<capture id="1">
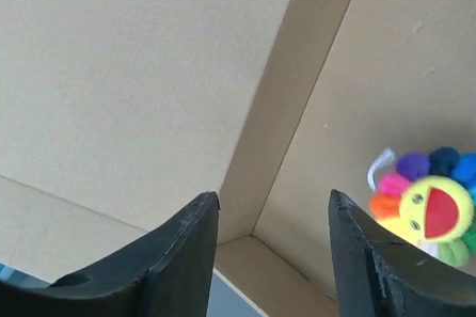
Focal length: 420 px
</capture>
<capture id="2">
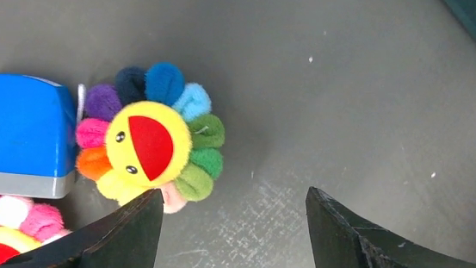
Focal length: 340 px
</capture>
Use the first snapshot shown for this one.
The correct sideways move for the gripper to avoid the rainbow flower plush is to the left.
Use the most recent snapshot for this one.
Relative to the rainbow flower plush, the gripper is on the right.
